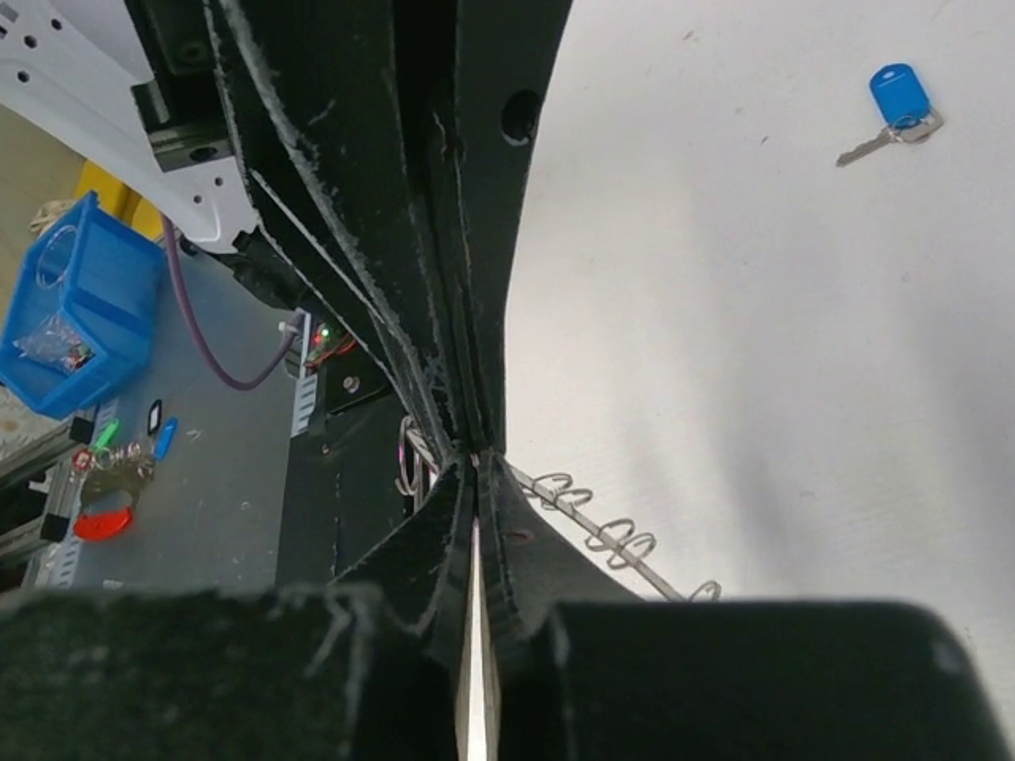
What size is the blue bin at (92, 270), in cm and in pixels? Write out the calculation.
Physical size ≈ 25.9 cm
Edges: (53, 417), (114, 219)
Apparent size = sqrt((114 - 53)^2 + (417 - 219)^2) = 207 px
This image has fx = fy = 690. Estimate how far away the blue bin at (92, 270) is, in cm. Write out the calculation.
Depth = focal length * physical size / apparent size = 690 * 25.9 / 207 = 86.3 cm
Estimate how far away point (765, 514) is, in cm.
33.7
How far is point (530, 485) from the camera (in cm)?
42.4
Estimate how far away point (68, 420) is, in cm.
83.9
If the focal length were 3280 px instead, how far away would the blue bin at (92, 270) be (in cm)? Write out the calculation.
Depth = focal length * physical size / apparent size = 3280 * 25.9 / 207 = 410.4 cm
